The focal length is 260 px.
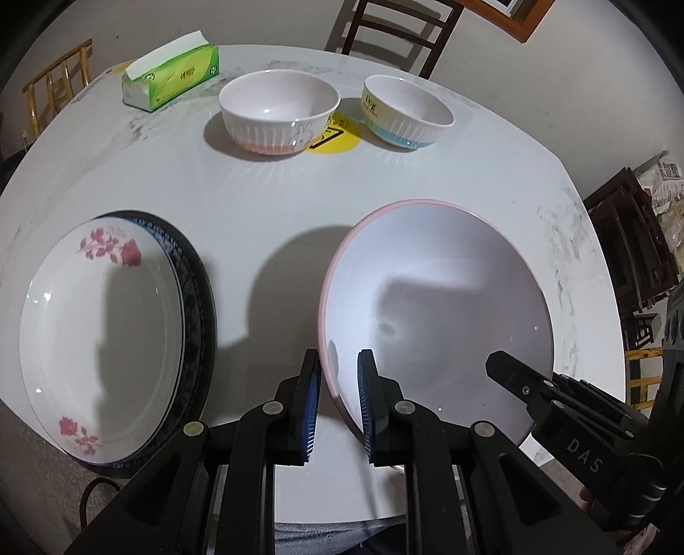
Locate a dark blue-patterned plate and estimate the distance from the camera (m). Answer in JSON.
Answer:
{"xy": [198, 299], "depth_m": 0.146}

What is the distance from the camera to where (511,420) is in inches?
4.58

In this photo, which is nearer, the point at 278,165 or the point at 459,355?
the point at 459,355

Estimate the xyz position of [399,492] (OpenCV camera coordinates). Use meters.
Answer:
(0.045, 0.158, 0.156)

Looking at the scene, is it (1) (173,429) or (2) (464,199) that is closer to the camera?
(1) (173,429)

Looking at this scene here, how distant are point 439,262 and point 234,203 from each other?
0.570ft

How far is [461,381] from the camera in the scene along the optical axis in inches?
6.53

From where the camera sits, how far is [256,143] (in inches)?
7.68

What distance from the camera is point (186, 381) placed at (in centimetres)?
12.1

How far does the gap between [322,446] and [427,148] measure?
0.354 m

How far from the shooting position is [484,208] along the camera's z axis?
0.286 m

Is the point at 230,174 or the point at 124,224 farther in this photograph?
the point at 230,174

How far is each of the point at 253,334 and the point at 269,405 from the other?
0.344 ft

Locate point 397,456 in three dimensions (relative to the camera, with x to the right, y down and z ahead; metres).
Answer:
(0.016, 0.048, 0.064)

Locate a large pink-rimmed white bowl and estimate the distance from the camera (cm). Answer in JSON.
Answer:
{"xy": [435, 308], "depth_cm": 18.4}

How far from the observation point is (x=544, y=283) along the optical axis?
274 millimetres

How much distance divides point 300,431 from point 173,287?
0.382 feet

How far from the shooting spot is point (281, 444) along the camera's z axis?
2.60 inches

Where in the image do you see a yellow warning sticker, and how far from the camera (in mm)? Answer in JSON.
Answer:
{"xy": [334, 139], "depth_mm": 263}

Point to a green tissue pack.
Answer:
(170,77)

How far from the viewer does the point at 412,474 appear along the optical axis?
2.03 inches
